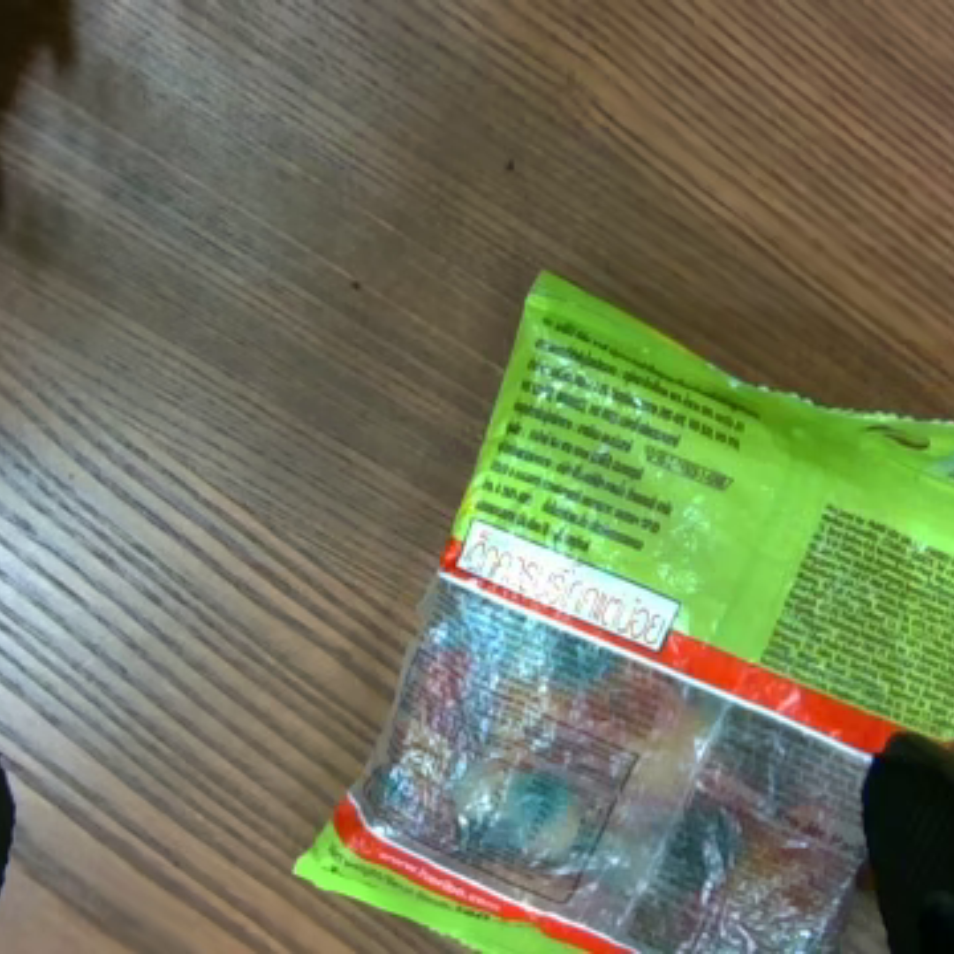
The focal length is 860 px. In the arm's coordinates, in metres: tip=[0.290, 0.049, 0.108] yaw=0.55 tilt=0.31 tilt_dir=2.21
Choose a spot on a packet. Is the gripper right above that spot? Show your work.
Packet: at (753, 579)
Where the gripper would land: (454, 560)
Offset right in the image ≈ 0.066 m
Offset up in the image ≈ 0.000 m
Image right, in the arm's axes = (cos(yaw), sin(yaw)) = (cos(0.55), sin(0.55)) = (0.853, 0.523)
Image up, in the arm's axes = (-sin(yaw), cos(yaw)) = (-0.523, 0.853)
Move = offset right × image right + offset up × image up = 0.066 × (0.853, 0.523) + 0.000 × (-0.523, 0.853) = (0.056, 0.035) m
New position = tip + move = (0.290, 0.049) + (0.056, 0.035) = (0.346, 0.084) m
Length of the move = √(0.056² + 0.035²) = 0.066 m
Lined up (within 0.02 m)? 0.066 ≥ 0.02, so no
